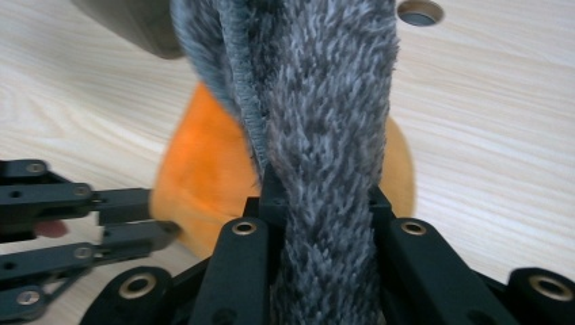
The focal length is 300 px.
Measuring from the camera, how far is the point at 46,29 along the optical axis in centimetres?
34.3

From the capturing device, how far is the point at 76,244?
0.13m

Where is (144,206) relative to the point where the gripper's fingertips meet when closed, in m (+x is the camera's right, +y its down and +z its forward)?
(-0.086, 0.017, 0.047)

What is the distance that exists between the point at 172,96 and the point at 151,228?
0.17m

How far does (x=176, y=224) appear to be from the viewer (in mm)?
146

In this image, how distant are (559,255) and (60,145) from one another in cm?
38.6

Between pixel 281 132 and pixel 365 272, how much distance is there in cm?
4.1

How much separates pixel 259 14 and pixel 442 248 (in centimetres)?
8.2

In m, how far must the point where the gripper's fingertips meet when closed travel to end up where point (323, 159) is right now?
0.04

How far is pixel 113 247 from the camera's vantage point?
0.451 feet

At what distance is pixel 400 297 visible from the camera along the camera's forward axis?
0.218 ft

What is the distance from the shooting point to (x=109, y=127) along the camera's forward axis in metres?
0.26

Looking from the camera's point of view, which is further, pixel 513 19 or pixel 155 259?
pixel 513 19

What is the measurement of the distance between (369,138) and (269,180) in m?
0.03

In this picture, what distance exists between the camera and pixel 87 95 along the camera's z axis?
11.22 inches

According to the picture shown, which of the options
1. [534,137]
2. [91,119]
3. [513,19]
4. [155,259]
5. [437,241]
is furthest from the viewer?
[513,19]

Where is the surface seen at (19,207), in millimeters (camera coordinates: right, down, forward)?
(-118, 20, 130)

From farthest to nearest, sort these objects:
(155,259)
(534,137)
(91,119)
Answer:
(91,119)
(534,137)
(155,259)

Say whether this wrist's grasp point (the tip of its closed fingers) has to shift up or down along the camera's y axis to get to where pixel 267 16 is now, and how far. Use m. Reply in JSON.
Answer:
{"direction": "up", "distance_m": 0.052}

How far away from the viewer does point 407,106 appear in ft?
0.83

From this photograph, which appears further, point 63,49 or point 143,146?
point 63,49

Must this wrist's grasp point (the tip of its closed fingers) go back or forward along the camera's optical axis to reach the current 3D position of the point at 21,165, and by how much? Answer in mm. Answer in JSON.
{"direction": "forward", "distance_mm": 27}

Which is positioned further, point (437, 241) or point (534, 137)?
point (534, 137)

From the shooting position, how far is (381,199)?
0.08 meters

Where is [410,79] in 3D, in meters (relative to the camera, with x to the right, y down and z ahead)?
(0.113, -0.076, 0.269)

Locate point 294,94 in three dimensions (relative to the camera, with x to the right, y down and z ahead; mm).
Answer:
(2, -17, 75)
